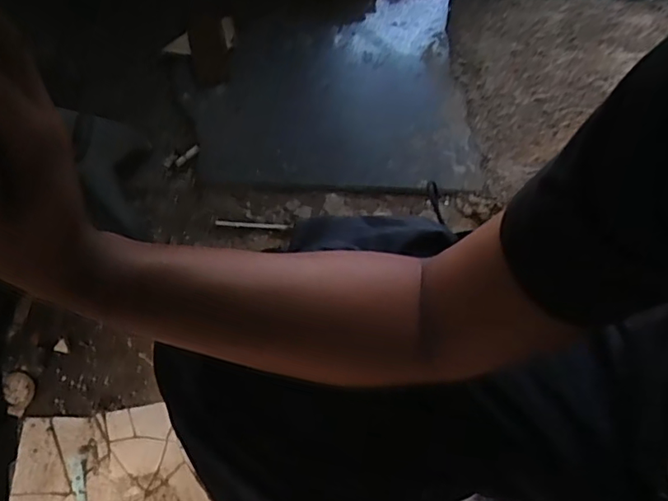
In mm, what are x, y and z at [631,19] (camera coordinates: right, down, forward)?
(346, -274, 754)

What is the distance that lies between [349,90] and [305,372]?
43.5 centimetres

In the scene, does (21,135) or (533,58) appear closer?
(21,135)

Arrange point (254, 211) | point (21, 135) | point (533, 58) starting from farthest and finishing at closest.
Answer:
point (533, 58) > point (254, 211) > point (21, 135)

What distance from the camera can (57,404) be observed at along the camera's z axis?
1.798ft

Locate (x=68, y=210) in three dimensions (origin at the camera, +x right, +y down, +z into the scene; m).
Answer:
(-0.136, -0.021, 0.266)

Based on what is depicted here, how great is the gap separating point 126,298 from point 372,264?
17.0cm

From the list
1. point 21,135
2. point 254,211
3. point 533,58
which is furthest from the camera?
point 533,58

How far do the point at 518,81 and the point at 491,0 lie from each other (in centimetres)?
11.6

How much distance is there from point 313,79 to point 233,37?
0.121 metres

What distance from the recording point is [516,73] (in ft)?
2.401

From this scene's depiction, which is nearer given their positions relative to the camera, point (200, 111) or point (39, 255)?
point (39, 255)

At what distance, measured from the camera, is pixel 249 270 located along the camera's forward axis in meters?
0.354

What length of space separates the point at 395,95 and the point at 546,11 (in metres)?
0.215

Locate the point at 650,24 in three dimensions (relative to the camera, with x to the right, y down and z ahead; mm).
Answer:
(366, -266, 753)

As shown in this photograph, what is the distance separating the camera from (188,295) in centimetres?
32.2

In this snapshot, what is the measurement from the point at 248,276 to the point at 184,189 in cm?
34.2

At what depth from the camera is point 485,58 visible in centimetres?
73.3

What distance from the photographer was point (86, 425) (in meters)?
0.544

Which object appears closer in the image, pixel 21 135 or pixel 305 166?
pixel 21 135

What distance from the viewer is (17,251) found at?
10.26 inches

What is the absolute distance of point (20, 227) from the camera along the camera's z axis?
256mm

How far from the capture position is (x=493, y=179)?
0.690m
